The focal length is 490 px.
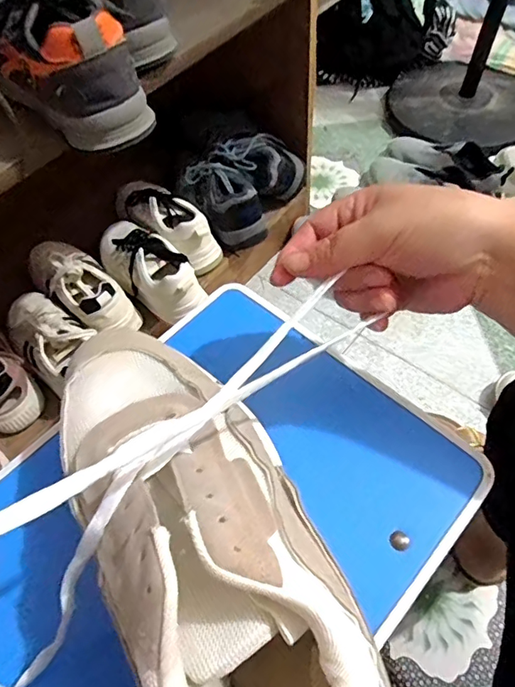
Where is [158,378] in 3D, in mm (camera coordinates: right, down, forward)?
(-59, 21, 289)

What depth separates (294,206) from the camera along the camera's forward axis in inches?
39.35

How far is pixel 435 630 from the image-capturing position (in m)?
0.625

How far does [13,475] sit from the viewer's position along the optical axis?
0.324 m

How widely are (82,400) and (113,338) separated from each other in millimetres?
42

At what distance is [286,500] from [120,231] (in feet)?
2.310

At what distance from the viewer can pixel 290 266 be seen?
265 millimetres

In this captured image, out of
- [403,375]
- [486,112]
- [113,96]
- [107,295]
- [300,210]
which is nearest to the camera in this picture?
[113,96]

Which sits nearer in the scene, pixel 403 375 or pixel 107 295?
pixel 107 295

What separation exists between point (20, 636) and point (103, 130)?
1.318ft

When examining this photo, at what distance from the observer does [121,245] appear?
78.0 centimetres

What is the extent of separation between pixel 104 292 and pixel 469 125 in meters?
0.959

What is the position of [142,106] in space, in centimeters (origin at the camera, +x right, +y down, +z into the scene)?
(-11.0, -22.7, 46.5)

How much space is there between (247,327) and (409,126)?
1047mm

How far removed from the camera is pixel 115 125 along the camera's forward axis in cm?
45.4

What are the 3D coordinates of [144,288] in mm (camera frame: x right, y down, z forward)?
(-175, -85, 753)

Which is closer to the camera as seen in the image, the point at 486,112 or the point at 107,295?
the point at 107,295

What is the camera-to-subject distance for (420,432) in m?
0.319

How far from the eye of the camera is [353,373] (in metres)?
0.345

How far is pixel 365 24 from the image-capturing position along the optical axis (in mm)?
1343

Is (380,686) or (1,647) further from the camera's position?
(1,647)

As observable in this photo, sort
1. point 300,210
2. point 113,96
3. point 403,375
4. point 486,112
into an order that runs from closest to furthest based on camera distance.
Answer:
point 113,96, point 403,375, point 300,210, point 486,112

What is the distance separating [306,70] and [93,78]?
45.7 cm
